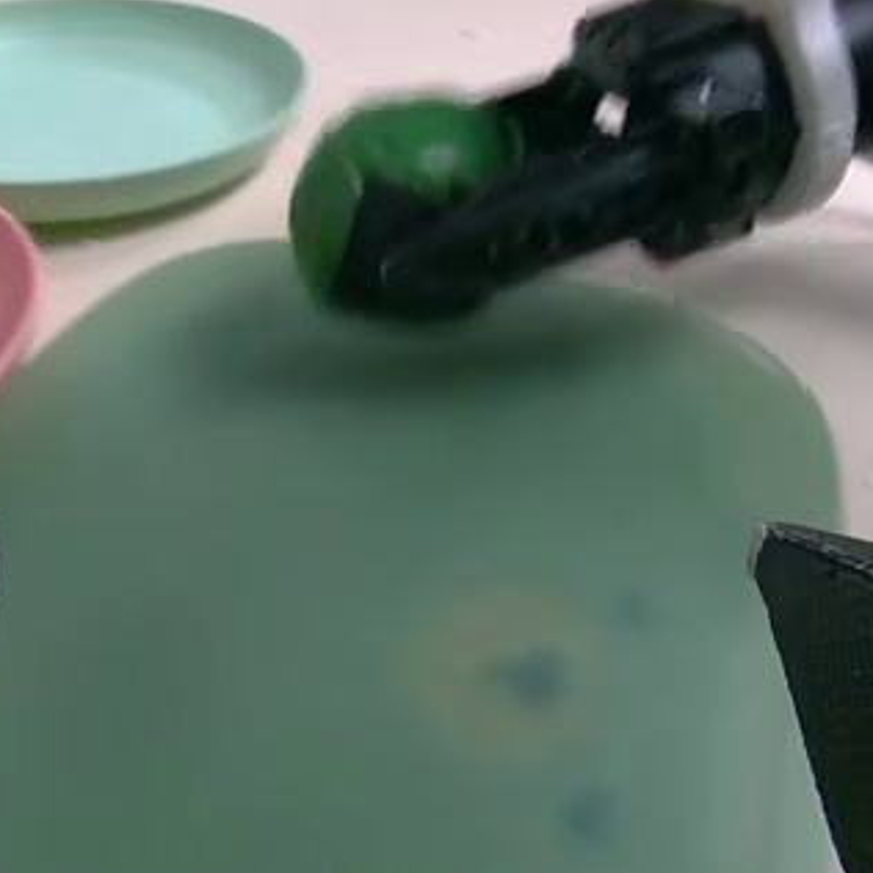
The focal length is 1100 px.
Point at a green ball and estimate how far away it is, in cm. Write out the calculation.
Pixel: (437, 147)
Endpoints: (291, 241), (479, 106)
Size in pixels = √((479 − 291)² + (241 − 106)²) = 231 px
Actual size ≈ 5.5 cm
Depth = focal length × actual size / size in pixels = 1100 × 5.5 / 231 = 26.2 cm
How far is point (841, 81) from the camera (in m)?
0.25
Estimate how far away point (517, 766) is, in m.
0.20
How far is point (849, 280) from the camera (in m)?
0.34
